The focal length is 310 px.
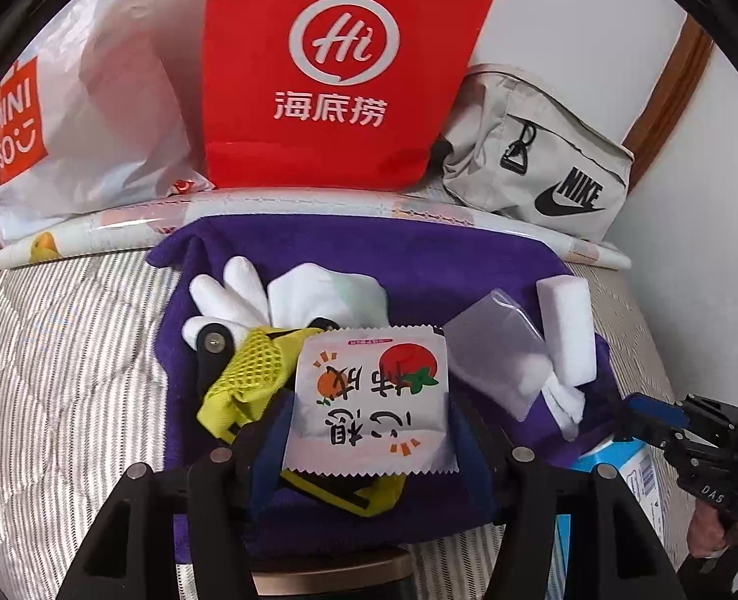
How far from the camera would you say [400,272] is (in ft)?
0.796

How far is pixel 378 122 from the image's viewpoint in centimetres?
24.4

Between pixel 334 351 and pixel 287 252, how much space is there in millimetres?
112

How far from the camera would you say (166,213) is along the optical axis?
0.190 meters

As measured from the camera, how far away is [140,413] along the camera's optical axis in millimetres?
140

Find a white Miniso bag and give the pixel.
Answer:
[80,122]

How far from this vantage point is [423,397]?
4.31 inches

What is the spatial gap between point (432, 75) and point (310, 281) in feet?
0.696

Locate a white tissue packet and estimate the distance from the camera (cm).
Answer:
[372, 399], 11.0 cm

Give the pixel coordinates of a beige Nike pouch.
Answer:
(540,161)

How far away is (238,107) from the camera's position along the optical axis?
20.5cm

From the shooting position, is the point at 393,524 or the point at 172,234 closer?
the point at 393,524

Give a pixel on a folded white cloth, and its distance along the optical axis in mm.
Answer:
(327, 295), 170 mm

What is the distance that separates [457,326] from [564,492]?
0.171 meters

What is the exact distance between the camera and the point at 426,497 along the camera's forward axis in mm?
140

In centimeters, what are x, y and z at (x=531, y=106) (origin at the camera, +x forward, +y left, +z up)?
(25.1, -17.7, 21.7)

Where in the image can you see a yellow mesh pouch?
(248, 370)

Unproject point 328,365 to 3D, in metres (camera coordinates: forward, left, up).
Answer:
(0.119, 0.016, -0.026)

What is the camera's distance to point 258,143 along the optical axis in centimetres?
23.9

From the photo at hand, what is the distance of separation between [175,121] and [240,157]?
0.078 m

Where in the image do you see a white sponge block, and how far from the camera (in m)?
[565, 330], 0.199 m

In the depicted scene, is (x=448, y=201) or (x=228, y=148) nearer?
(x=228, y=148)

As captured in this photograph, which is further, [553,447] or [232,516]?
[553,447]
